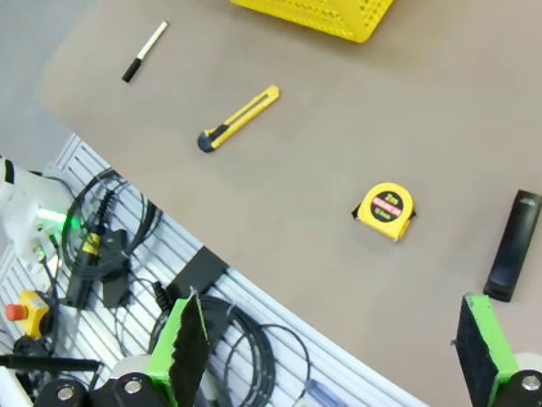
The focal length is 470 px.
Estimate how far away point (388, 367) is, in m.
0.49
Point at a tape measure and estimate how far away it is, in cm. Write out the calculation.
Location: (386, 208)
Opposite edges: (366, 195), (409, 220)
Apparent size = sqrt((409 - 366)^2 + (220 - 195)^2) = 50 px
Physical size: about 6.0 cm
Distance from the camera = focal length * physical size / apparent size = 470 * 6.0 / 50 = 56.4 cm
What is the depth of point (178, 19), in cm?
82.3
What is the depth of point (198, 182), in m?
0.67
